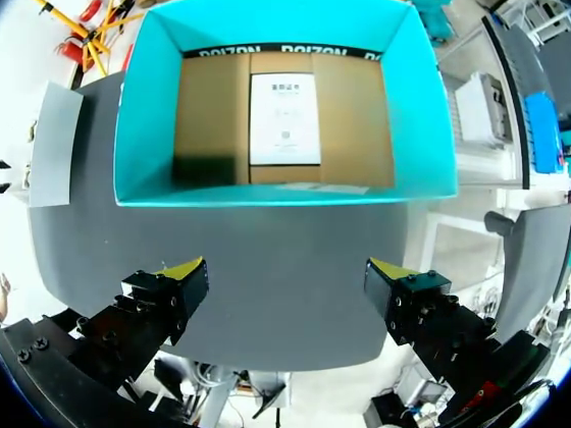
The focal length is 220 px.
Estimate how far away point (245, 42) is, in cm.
30.4
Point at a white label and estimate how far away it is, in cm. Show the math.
Pixel: (284, 119)
Edge pixels: (251, 119), (318, 119)
Span in the image = 318 − 251 = 67 px
Real span ≈ 11.2 cm
Distance from the camera = focal length × real span / span in the image = 220 × 11.2 / 67 = 36.8 cm
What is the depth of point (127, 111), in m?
0.203
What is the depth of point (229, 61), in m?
0.338
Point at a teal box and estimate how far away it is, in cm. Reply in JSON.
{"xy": [145, 100], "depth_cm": 23.7}
